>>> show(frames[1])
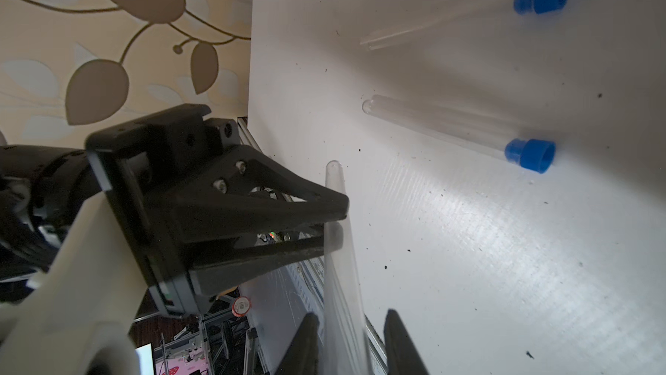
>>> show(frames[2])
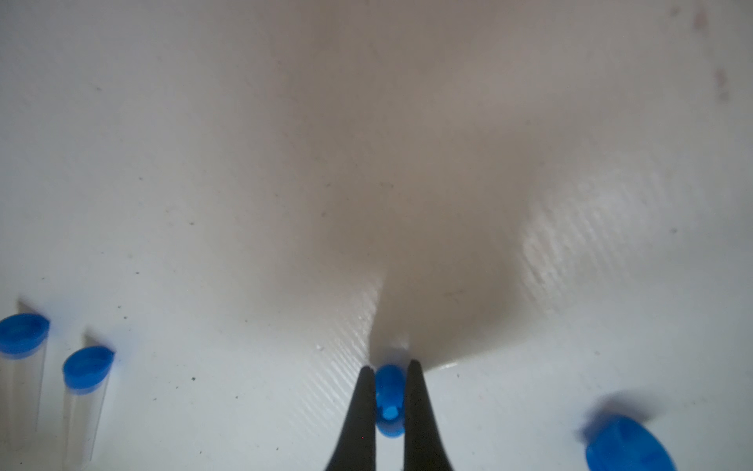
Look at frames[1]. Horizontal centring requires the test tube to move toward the left.
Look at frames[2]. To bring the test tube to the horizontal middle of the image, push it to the right.
